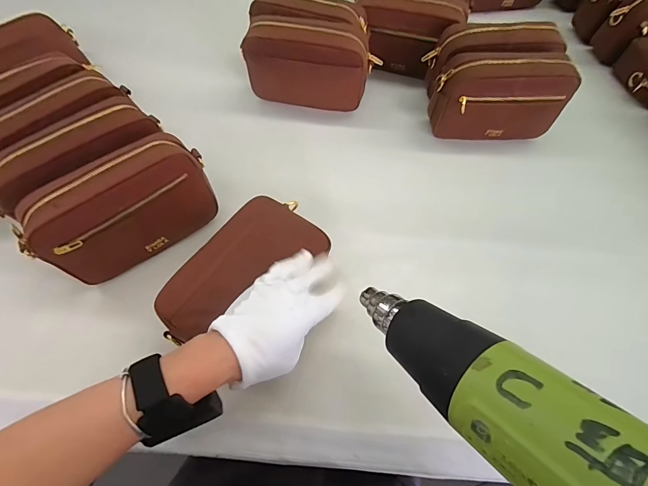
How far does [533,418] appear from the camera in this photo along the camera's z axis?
7.08 inches

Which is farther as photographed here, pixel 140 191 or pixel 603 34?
pixel 603 34

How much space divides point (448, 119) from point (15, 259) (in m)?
0.634

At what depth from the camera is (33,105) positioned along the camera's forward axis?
40.7 centimetres

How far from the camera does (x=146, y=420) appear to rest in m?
0.267

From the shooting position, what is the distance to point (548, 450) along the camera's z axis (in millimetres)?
169

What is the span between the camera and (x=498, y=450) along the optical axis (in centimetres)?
18.8

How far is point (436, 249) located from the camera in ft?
1.610

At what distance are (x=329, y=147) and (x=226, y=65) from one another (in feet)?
0.910

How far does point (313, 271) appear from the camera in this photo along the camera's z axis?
15.29 inches

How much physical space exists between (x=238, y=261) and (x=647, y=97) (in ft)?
2.379

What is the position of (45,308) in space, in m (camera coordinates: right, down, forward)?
(-0.368, 0.086, 0.450)

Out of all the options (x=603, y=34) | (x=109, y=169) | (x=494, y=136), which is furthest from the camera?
(x=603, y=34)

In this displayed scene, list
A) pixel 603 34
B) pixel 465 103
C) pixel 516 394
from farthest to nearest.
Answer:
pixel 603 34
pixel 465 103
pixel 516 394

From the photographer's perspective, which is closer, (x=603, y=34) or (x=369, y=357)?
(x=369, y=357)

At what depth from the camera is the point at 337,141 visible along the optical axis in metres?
0.556

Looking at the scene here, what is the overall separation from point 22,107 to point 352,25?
44.6cm

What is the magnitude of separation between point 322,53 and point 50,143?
1.198 ft

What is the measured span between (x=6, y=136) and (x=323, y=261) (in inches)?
15.31

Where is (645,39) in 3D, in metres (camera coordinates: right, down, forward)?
(0.551, -0.349, 0.582)

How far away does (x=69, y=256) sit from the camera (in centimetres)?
36.9

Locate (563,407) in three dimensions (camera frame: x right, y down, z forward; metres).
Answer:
(0.124, 0.086, 0.177)
